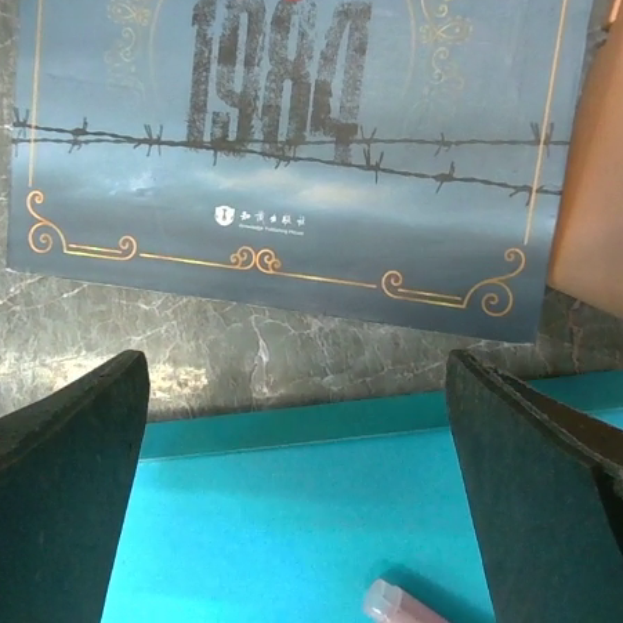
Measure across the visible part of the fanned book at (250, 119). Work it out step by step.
Real size ≈ 14.2 cm
Endpoints: (19, 96), (566, 152)
Size in pixels = √((566 - 19)² + (152 - 96)²) = 550 px
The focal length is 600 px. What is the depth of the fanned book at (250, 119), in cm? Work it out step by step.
Distance = focal length · real size / size in pixels = 600 · 14.2 / 550 = 15.5 cm
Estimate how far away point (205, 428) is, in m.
0.176
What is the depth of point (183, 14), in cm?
15.2
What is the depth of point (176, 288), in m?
0.162
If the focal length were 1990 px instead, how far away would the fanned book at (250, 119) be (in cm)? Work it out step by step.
Distance = focal length · real size / size in pixels = 1990 · 14.2 / 550 = 51.4 cm
